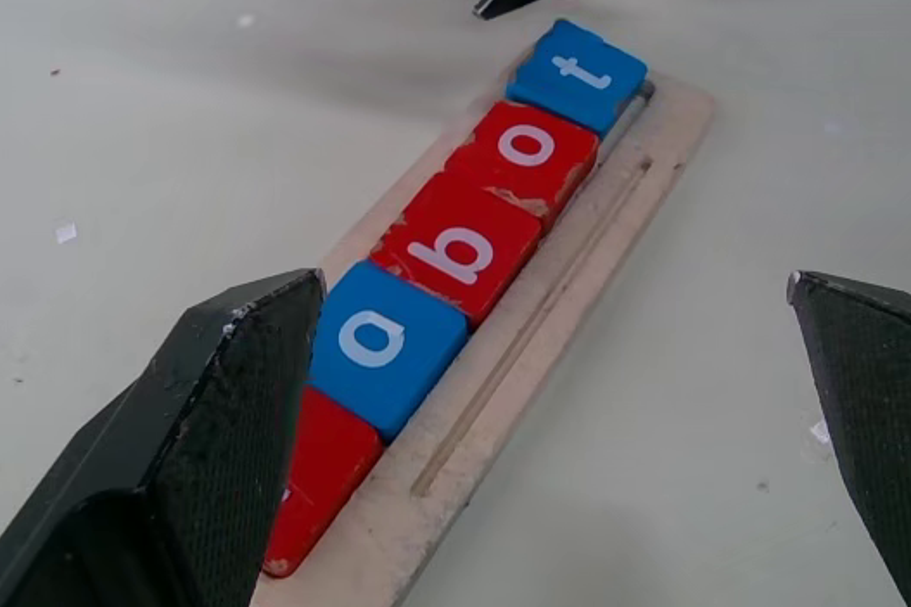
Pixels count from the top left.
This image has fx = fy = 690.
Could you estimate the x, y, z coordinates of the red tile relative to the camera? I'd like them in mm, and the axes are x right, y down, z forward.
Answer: 8, -23, 177
